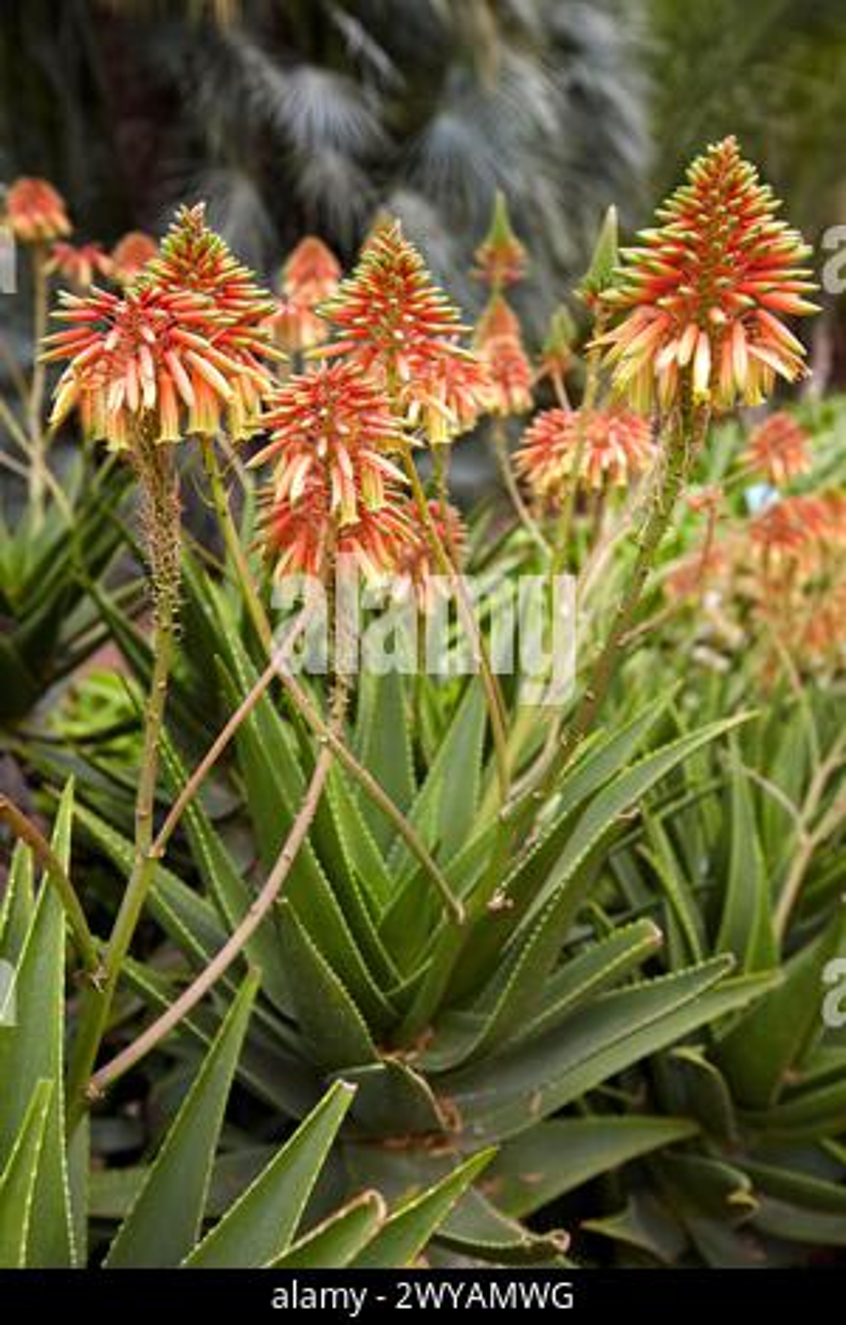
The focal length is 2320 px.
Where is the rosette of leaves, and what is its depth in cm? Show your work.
Location: (399, 945)
Endpoints: (111, 624), (641, 1154)
Size in pixels = √((641 - 111)² + (1154 - 624)²) = 750 px
True size ≈ 55.4 cm
Distance = focal length × true size / size in pixels = 2320 × 55.4 / 750 = 171.4 cm
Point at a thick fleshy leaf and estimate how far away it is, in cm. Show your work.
Location: (184, 1157)
Endpoints: (142, 1267), (255, 976)
Size in pixels = √((255 - 142)² + (1267 - 976)²) = 312 px
True size ≈ 19.8 cm
Distance = focal length × true size / size in pixels = 2320 × 19.8 / 312 = 147.2 cm
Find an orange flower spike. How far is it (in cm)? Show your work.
Location: (709, 294)
Endpoints: (669, 407), (748, 164)
Size in pixels = √((748 - 669)² + (407 - 164)²) = 256 px
True size ≈ 14.4 cm
Distance = focal length × true size / size in pixels = 2320 × 14.4 / 256 = 130.5 cm
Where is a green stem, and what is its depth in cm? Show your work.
Location: (148, 782)
Endpoints: (69, 1131), (164, 449)
Size in pixels = √((164 - 69)² + (1131 - 449)²) = 689 px
True size ≈ 39.3 cm
Distance = focal length × true size / size in pixels = 2320 × 39.3 / 689 = 132.3 cm
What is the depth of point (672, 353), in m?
1.296
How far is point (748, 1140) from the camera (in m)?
1.909
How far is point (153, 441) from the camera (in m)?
1.320
